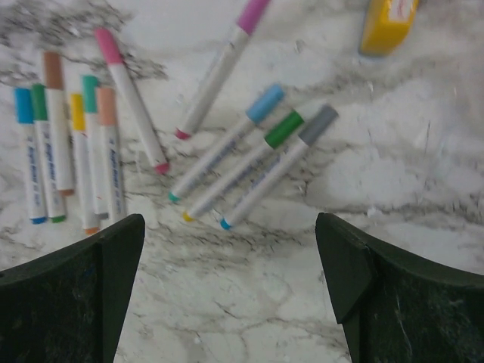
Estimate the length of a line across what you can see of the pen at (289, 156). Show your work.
Actual size ≈ 12.2 cm
Opposite edges: (223, 228), (333, 109)
Apparent size = √((333 − 223)² + (228 − 109)²) = 162 px
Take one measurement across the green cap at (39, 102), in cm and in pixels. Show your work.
Actual size ≈ 3.1 cm
Opposite edges: (37, 83), (41, 119)
Apparent size = √((41 − 37)² + (119 − 83)²) = 36 px
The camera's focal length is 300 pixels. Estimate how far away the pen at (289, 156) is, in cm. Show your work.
Depth = focal length × actual size / apparent size = 300 × 12.2 / 162 = 22.6 cm
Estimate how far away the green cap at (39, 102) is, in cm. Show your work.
Depth = focal length × actual size / apparent size = 300 × 3.1 / 36 = 25.8 cm
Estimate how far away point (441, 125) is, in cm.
20.4
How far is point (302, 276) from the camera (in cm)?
24.2
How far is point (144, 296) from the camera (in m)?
0.276
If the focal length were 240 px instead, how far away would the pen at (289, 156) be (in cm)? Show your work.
Depth = focal length × actual size / apparent size = 240 × 12.2 / 162 = 18.1 cm
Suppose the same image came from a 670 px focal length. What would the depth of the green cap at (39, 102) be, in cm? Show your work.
Depth = focal length × actual size / apparent size = 670 × 3.1 / 36 = 57.7 cm
